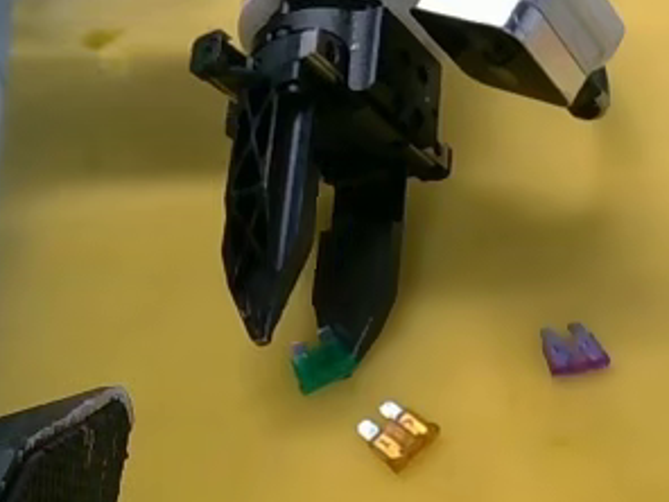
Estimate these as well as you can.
So how far away from us is pixel (71,326) in this picture? Reply in plain English.

About 0.279 metres.

Report the depth value at pixel (480,26). Reply in plain English.

0.236 metres from the camera.

Next, the distance between pixel (633,172) and pixel (480,26). Reply in plain English.

Best guess: 0.121 metres.

How far does pixel (464,347) lie from the point of view of this shot? Reply in plain English.

The camera is 0.275 metres from pixel (464,347).

What depth does the camera see pixel (633,172) at? Reply in plain English.

Somewhere near 0.328 metres.

Okay, pixel (41,134) versus pixel (489,338): which one's closer to the camera? Reply in plain English.

Pixel (489,338) is closest.

Estimate depth: pixel (353,347). Reply in plain English.

Somewhere near 0.269 metres.

how far is pixel (41,134) from pixel (489,338) in real life
Reply in plain English.

Estimated: 0.185 metres.

